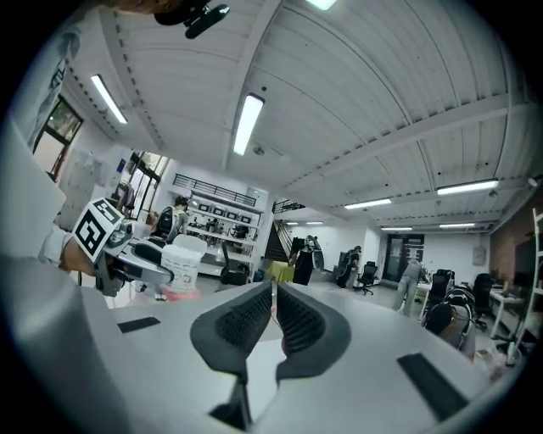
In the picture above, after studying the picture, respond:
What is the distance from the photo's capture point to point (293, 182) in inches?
146.58

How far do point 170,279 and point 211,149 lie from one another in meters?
3.530

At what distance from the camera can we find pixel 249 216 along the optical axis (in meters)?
3.373

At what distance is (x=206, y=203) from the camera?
294.5 centimetres

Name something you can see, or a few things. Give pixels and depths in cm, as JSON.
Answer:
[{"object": "held tub", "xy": [184, 267], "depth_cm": 19.4}]

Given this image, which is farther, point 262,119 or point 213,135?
point 213,135

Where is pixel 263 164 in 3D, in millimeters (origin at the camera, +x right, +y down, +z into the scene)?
(-302, -1404, 3097)

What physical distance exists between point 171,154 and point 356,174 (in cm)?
492.2

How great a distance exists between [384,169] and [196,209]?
13.771 ft

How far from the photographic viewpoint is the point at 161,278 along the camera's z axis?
0.515 feet

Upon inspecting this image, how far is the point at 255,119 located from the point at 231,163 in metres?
2.219

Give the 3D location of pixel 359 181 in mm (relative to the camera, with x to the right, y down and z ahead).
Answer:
(2065, -930, 2785)

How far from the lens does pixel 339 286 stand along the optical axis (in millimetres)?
4372

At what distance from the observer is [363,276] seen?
4260 mm

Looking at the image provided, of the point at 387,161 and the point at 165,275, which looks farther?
the point at 387,161

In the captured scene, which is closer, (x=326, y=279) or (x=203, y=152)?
(x=203, y=152)

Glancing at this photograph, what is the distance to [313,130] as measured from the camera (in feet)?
5.817

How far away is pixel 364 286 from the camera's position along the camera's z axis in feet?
12.994
